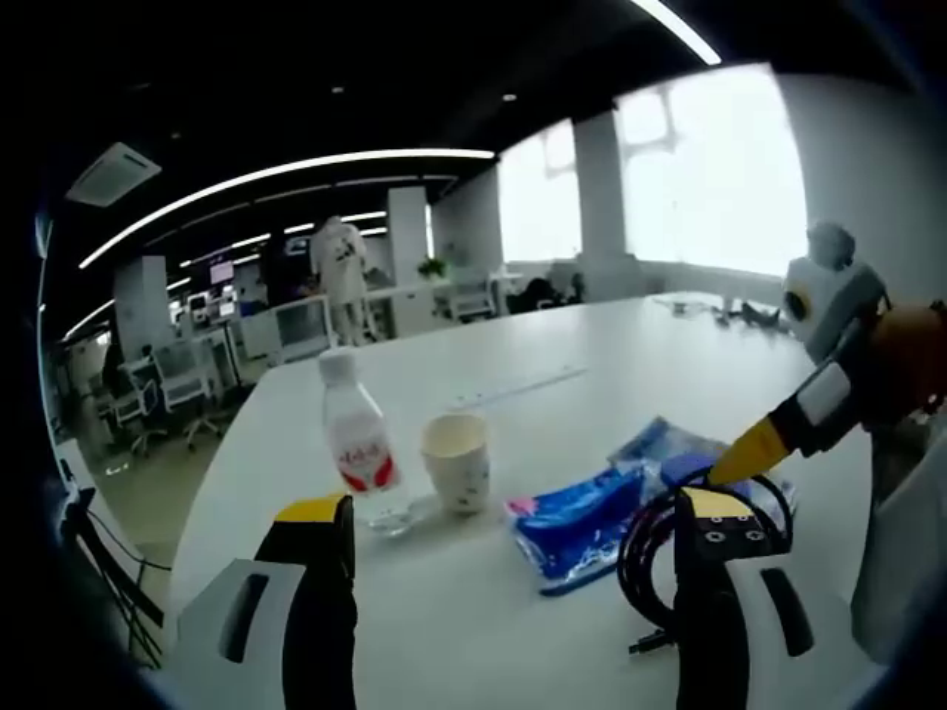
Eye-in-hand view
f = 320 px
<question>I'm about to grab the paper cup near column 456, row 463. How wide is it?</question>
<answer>~6.0 cm</answer>
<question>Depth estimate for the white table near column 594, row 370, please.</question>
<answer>~61.5 cm</answer>
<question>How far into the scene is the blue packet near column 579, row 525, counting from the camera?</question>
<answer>~23.2 cm</answer>
